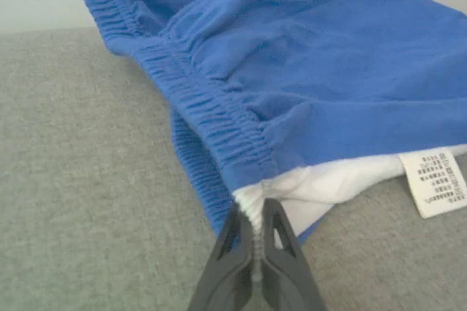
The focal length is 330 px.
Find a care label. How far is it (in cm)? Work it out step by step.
Pixel: (436, 184)
Endpoints: (425, 151), (446, 212)
Span in the image = √((446 - 425)² + (212 - 151)²) = 65 px
Real span ≈ 2.8 cm
Depth = focal length · real span / span in the image = 330 · 2.8 / 65 = 14.2 cm
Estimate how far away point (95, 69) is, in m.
0.174
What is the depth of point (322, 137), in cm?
13.5
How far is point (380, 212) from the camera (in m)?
0.135
